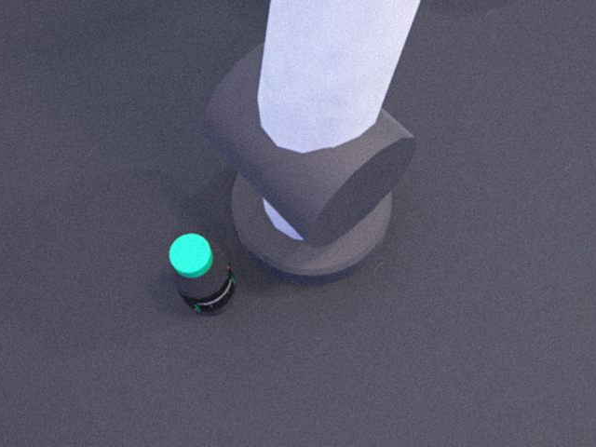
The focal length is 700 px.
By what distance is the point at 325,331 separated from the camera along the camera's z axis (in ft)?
1.938

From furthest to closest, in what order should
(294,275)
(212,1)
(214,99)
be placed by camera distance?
1. (212,1)
2. (294,275)
3. (214,99)

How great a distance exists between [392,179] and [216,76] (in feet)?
0.838

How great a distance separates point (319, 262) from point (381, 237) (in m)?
0.057

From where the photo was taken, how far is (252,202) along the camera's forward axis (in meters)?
0.599

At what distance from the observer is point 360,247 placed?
58.0cm

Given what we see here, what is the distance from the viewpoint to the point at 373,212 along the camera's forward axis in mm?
591

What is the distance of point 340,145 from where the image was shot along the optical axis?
447mm

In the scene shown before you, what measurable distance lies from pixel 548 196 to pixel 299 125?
0.299m

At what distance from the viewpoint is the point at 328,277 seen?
1.927 feet

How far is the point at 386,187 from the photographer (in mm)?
520

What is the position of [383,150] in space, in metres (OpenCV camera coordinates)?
(0.055, -0.047, 0.450)

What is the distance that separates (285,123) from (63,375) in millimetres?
307

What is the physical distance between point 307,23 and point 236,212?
256 millimetres

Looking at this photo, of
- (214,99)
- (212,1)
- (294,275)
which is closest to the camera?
(214,99)

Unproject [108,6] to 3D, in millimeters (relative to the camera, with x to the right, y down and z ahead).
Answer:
(-198, -226, 726)

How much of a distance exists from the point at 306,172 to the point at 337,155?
0.023 m

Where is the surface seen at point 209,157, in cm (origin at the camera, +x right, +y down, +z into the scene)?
(-8.4, -6.2, 65.6)

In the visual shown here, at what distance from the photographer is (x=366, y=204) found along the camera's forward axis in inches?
20.28

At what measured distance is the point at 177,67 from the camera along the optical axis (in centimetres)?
69.5

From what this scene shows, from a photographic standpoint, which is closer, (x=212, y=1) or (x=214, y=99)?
(x=214, y=99)
